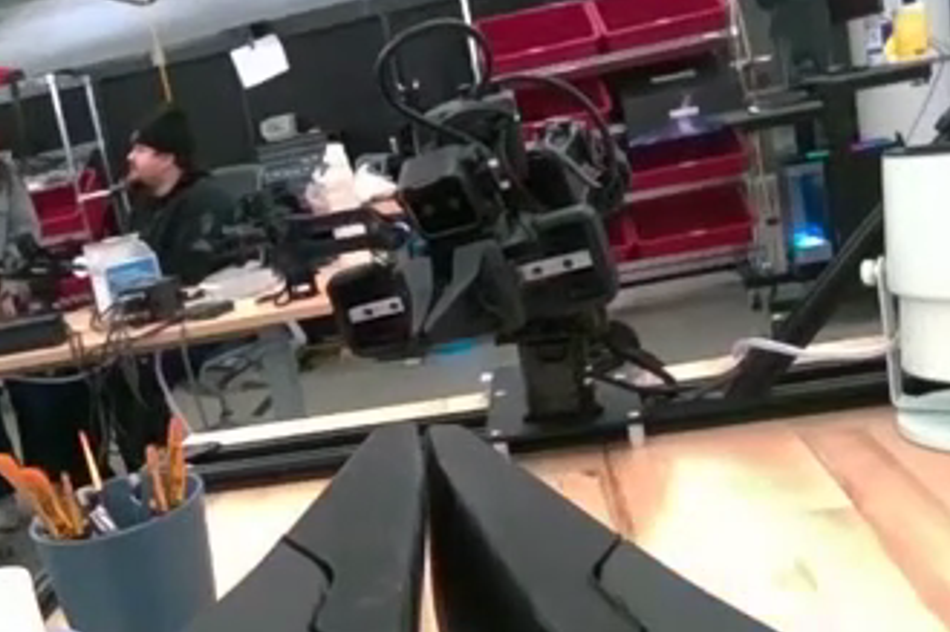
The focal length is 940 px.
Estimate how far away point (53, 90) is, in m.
4.56
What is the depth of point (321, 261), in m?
2.31
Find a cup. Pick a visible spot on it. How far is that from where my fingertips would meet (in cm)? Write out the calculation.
Where the fingertips would meet: at (426, 474), depth ≈ 11.0 cm
Cup: at (131, 575), depth ≈ 42.8 cm
Ahead = object depth - fingertip depth = 42.8 - 11.0 = 31.8 cm
Right of the fingertips ≈ -10.6 cm
Down from the fingertips ≈ 10.2 cm
Total distance = √(ahead² + right² + down²) = √(31.8² + (-10.6)² + 10.2²) = 35.0 cm
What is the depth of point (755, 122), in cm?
364.6
